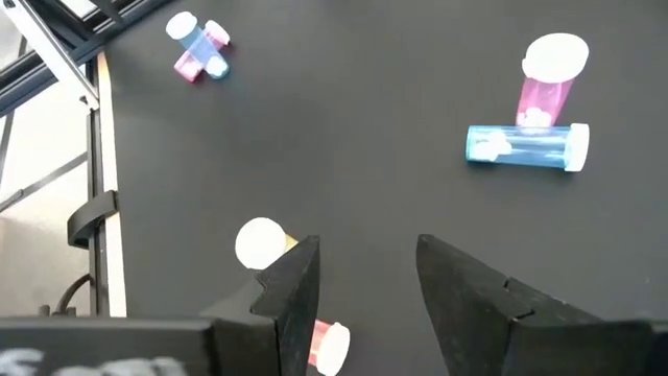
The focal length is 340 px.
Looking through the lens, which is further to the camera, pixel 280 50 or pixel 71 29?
pixel 71 29

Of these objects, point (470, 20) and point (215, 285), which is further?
point (470, 20)

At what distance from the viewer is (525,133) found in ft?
0.651

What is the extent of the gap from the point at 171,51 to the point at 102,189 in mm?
178

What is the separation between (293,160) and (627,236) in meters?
0.215

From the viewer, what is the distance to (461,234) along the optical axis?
20.4 centimetres

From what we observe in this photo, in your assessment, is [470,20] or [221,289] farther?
[470,20]

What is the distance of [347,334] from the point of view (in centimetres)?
19.7

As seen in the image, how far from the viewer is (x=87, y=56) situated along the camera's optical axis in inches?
17.47

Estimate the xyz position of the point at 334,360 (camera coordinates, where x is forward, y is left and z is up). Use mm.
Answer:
(191, 1, -97)

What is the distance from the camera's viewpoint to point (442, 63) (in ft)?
0.859

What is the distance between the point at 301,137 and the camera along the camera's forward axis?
0.277 meters

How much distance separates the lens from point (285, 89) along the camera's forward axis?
1.004 ft

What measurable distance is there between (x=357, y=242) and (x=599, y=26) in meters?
0.225

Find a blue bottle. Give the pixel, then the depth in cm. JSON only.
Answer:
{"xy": [527, 146], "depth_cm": 19.7}

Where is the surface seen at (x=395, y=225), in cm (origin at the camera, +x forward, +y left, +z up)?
(22.0, -3.9, -2.3)

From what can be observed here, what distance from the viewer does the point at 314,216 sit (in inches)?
9.51

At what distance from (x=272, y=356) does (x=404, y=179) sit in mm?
189

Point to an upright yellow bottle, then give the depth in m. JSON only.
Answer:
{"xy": [259, 242], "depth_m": 0.177}
